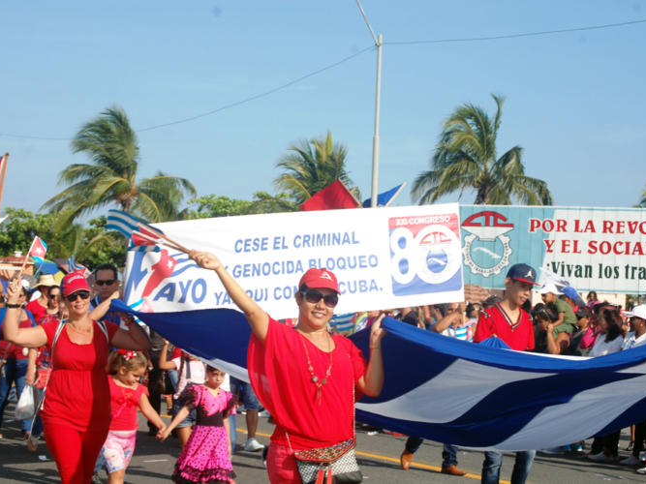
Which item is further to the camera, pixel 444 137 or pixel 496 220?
pixel 444 137

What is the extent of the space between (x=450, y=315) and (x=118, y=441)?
296cm

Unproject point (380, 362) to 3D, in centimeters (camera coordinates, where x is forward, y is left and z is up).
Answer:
(455, -31, -65)

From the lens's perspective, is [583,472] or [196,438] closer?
[196,438]

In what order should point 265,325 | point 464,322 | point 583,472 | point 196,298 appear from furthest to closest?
1. point 464,322
2. point 583,472
3. point 196,298
4. point 265,325

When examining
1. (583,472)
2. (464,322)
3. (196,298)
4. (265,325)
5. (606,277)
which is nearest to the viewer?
(265,325)

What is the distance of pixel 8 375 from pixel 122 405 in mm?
4722

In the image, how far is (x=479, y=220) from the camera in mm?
23549

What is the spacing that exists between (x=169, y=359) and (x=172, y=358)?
0.05m

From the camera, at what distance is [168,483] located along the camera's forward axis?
8418 mm

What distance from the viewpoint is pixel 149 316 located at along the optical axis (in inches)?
233

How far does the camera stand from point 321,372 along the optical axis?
4195 mm

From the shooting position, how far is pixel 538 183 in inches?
1324

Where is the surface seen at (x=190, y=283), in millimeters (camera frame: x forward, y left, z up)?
(7304, 1143, -355)

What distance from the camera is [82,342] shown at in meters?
5.71

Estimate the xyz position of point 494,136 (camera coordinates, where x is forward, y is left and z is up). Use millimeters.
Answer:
(34208, -6897, 4267)

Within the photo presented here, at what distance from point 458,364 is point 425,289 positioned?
2.53m

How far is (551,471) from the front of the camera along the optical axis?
963 centimetres

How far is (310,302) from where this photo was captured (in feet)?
14.0

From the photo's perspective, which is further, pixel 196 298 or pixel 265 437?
pixel 265 437

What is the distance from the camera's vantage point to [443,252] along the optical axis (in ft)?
24.7

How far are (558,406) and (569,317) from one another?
918cm

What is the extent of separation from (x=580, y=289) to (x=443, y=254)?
16731 mm
